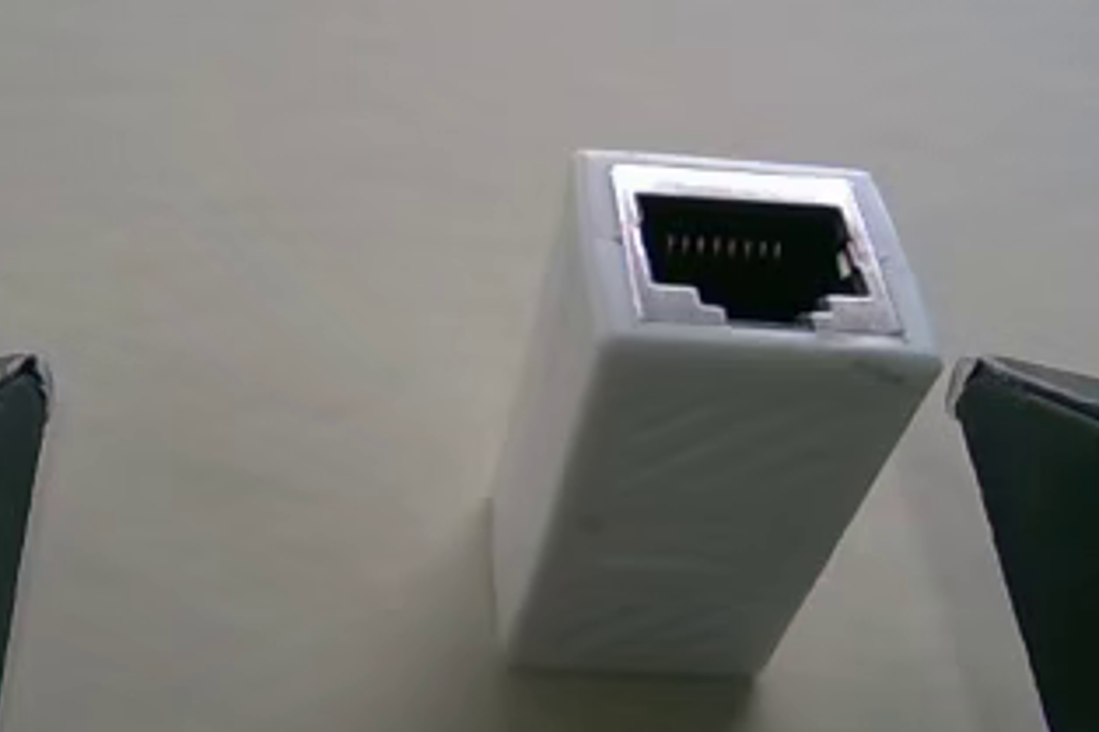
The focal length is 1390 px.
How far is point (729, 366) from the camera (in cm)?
8.8
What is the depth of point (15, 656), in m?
0.104
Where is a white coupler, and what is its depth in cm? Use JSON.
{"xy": [712, 418], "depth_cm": 9.0}
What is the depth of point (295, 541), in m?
0.114
